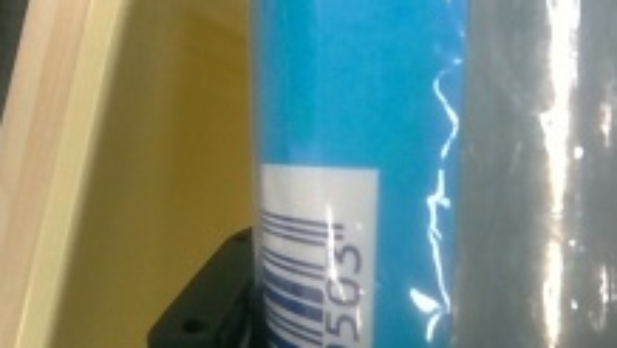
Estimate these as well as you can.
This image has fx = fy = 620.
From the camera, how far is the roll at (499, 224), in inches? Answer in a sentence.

The scene depth at the roll at (499, 224) is 2.5 inches.

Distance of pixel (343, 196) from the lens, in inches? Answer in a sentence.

The distance between the lens and pixel (343, 196) is 2.8 inches.

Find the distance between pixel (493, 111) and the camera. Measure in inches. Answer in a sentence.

Pixel (493, 111) has a depth from the camera of 2.5 inches.

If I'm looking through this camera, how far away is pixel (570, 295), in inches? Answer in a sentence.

The camera is separated from pixel (570, 295) by 2.5 inches.

